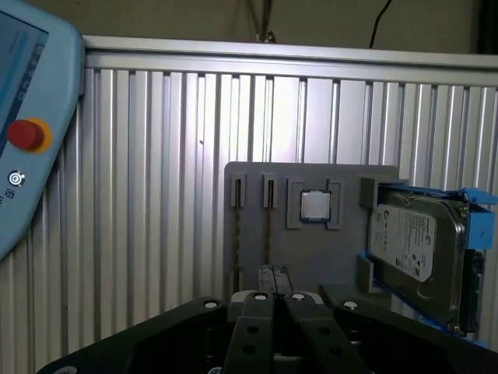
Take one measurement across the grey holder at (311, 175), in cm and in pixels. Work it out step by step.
Actual span: about 16.9 cm
Opposite edges: (225, 225), (367, 228)
Span in pixels = sqrt((367 - 225)^2 + (228 - 225)^2) = 142 px
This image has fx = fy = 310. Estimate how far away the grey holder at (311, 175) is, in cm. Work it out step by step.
Depth = focal length * actual span / span in pixels = 310 * 16.9 / 142 = 36.9 cm
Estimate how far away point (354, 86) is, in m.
0.361
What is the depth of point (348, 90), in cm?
36.1
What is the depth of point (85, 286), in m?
0.370
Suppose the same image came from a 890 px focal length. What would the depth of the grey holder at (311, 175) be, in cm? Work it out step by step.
Depth = focal length * actual span / span in pixels = 890 * 16.9 / 142 = 105.9 cm
